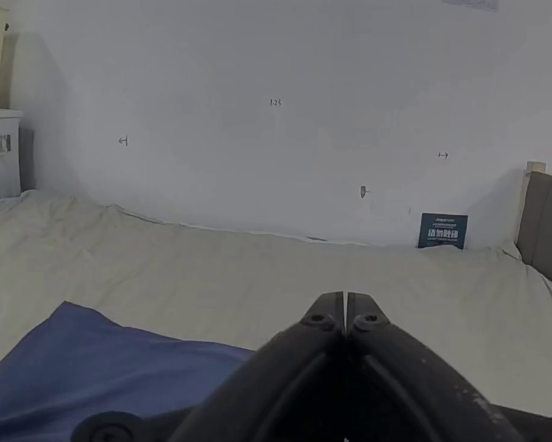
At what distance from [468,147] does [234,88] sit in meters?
0.872

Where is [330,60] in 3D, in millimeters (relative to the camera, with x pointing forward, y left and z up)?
(1066, -174, 547)

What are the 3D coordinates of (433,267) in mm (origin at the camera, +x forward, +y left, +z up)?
(949, -460, -154)

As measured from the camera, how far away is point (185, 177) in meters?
1.304

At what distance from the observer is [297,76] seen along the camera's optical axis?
1106 millimetres

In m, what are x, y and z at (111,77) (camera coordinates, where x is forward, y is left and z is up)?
(1.273, 0.724, 0.553)

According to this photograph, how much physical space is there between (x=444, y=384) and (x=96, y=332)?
670 millimetres

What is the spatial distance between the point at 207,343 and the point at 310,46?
0.972 meters

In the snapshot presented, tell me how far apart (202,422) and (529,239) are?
3.840 ft

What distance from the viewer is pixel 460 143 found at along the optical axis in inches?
41.17

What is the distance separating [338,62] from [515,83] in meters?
0.664

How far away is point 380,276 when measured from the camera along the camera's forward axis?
0.902 m

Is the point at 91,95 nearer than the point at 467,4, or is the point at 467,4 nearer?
the point at 467,4

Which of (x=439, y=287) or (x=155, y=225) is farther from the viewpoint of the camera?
(x=155, y=225)

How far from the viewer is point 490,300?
0.711m

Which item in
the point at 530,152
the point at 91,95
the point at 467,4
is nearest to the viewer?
the point at 467,4

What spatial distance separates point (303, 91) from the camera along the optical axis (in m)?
1.118

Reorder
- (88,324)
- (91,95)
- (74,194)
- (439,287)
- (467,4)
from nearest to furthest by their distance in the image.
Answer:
(88,324), (439,287), (467,4), (91,95), (74,194)

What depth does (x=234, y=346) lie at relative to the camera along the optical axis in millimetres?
607

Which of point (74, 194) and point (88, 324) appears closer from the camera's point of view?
point (88, 324)

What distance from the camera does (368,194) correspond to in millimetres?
1168

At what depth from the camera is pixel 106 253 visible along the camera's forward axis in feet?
2.989

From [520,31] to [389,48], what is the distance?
52.2cm
